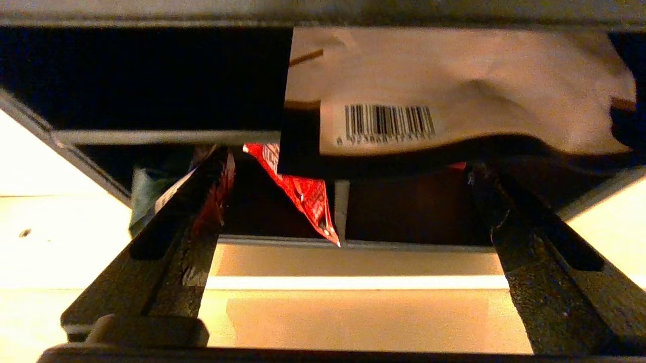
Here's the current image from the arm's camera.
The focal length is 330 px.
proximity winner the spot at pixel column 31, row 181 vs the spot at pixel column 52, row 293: the spot at pixel column 52, row 293
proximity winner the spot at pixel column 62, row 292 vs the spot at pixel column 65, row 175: the spot at pixel column 62, row 292
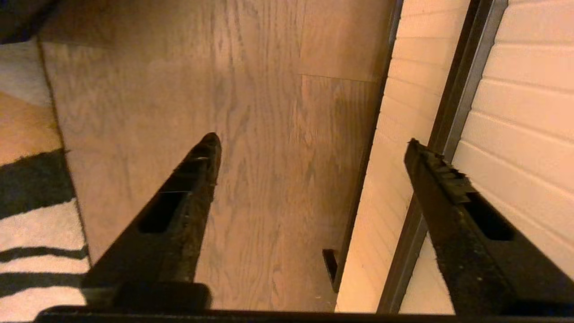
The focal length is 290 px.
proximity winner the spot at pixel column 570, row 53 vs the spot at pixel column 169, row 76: the spot at pixel column 570, row 53
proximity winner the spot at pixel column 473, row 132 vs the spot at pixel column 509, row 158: the spot at pixel column 509, row 158
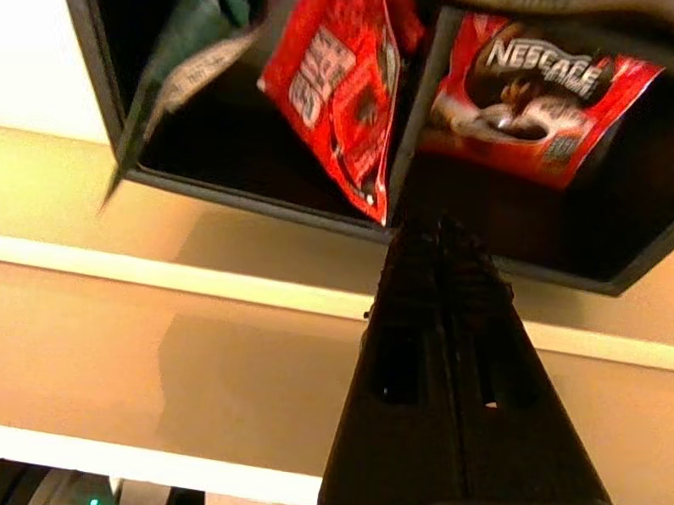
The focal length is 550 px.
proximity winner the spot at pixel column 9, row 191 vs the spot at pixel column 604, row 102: the spot at pixel column 604, row 102
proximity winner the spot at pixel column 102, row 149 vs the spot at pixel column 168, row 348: the spot at pixel column 168, row 348
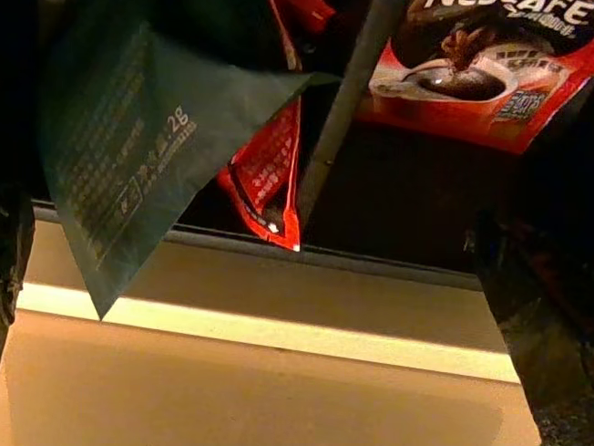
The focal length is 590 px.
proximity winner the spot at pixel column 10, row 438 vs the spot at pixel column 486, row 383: the spot at pixel column 10, row 438
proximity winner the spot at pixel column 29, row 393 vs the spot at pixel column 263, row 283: the spot at pixel column 29, row 393
